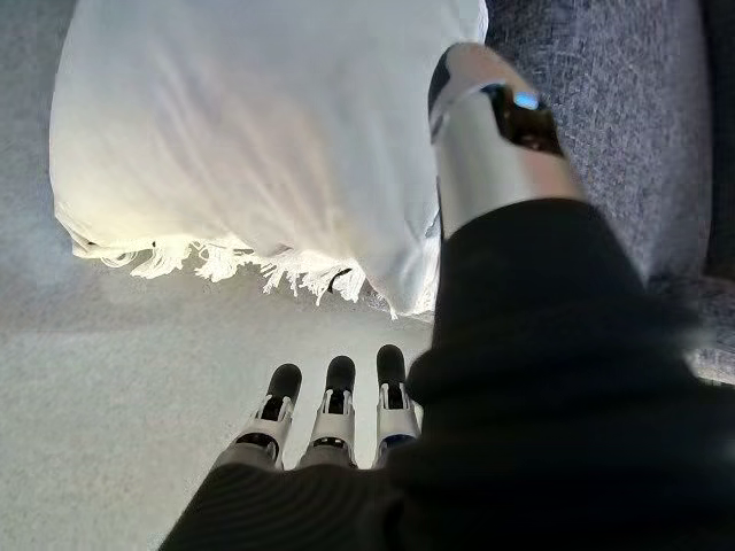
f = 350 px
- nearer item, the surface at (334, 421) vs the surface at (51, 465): the surface at (334, 421)
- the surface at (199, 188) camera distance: 194 mm
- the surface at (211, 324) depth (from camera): 366 mm
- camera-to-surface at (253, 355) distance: 396 mm
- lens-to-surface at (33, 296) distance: 276 mm
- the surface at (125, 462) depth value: 314 mm
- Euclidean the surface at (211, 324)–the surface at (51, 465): 164 mm
